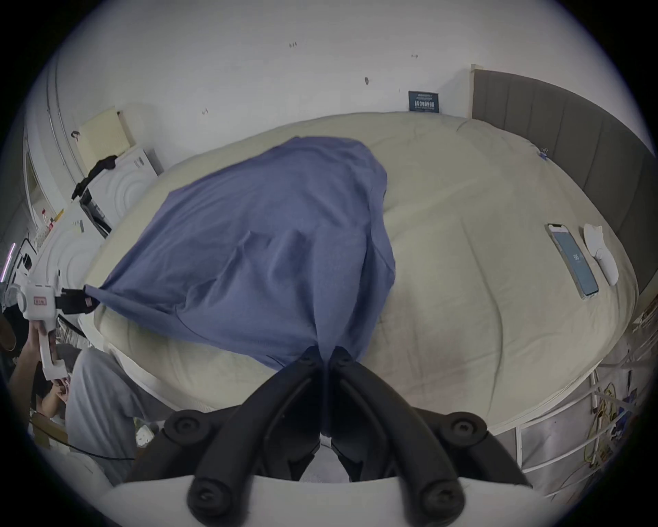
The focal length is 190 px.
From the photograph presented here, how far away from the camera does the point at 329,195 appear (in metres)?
0.270

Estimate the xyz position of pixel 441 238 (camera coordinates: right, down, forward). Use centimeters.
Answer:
(13.5, -3.1, 20.8)

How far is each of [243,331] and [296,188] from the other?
22.6 cm

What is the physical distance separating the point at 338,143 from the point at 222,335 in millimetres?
411

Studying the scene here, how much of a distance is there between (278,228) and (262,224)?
0.104 ft

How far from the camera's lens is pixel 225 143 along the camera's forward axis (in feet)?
3.265

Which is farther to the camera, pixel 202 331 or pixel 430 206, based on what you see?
pixel 430 206

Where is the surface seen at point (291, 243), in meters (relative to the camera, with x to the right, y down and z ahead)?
(-0.042, -0.022, 0.214)

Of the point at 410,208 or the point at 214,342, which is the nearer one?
the point at 214,342

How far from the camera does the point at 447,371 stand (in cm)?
12.5

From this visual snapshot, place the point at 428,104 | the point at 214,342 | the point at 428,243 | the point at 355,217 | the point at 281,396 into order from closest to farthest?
the point at 281,396
the point at 214,342
the point at 428,243
the point at 355,217
the point at 428,104

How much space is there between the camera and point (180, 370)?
16.2cm

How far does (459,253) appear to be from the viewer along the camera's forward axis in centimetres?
19.2

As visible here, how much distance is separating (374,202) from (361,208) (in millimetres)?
22

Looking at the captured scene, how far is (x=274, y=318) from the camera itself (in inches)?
6.54

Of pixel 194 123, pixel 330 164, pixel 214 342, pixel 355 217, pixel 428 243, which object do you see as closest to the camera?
pixel 214 342

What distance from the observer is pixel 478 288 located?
6.37 inches

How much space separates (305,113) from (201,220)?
3.137 ft

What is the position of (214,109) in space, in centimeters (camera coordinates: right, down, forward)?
(-70.8, -95.1, 81.1)

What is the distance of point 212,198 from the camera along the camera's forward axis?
0.339 metres

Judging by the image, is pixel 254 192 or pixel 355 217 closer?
pixel 355 217

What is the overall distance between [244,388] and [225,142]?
1.375 metres

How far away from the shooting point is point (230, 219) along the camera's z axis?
0.923ft
